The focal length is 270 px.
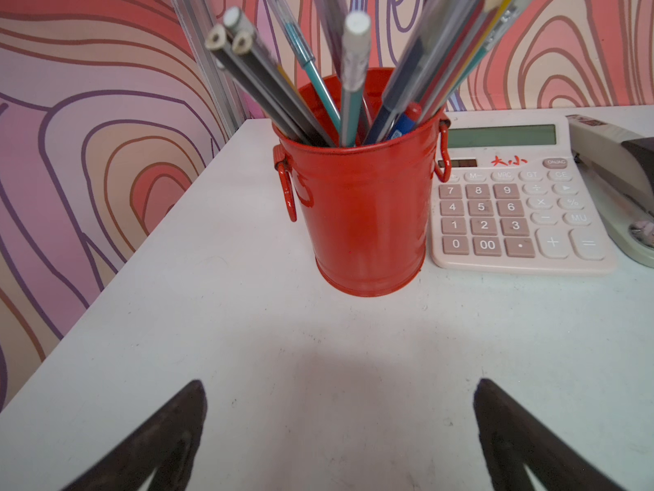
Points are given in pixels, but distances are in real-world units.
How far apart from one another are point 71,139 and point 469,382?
1.257 ft

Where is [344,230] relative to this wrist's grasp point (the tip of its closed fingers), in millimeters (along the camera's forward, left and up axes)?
(67, -7, 58)

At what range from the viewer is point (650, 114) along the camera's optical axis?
280 millimetres

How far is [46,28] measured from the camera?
0.249m

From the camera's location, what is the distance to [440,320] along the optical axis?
0.182 metres

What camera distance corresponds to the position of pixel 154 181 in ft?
1.176

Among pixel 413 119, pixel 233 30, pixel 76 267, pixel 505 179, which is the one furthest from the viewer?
pixel 76 267

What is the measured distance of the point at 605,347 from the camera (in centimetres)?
15.4

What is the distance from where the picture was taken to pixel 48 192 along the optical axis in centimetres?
25.8

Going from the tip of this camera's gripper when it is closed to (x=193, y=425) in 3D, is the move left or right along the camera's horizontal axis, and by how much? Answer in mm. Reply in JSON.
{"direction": "left", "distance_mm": 47}

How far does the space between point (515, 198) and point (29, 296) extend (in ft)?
1.374

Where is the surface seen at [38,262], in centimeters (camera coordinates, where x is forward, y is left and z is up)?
(25.6, 25.6, -1.4)

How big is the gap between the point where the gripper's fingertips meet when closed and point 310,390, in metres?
0.084

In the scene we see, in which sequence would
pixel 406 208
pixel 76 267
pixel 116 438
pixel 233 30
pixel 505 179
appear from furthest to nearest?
1. pixel 76 267
2. pixel 505 179
3. pixel 116 438
4. pixel 406 208
5. pixel 233 30

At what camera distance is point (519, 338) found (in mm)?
166

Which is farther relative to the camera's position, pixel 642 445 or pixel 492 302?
pixel 492 302

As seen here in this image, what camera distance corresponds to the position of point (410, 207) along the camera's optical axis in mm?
156

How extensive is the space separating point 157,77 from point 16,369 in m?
0.317

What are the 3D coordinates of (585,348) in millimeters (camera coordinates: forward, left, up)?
(156, -153, -57)

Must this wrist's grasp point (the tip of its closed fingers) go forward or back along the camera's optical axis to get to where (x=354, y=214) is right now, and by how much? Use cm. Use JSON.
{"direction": "forward", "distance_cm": 5.5}

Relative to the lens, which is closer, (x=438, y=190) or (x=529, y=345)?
(x=529, y=345)

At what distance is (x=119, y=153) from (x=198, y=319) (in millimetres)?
219

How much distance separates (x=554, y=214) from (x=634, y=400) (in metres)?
0.114

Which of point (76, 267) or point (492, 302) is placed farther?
point (76, 267)

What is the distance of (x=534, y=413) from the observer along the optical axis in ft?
0.466

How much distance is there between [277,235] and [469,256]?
0.165m

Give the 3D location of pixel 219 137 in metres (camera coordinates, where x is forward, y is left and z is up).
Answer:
(0.462, 0.177, 0.168)
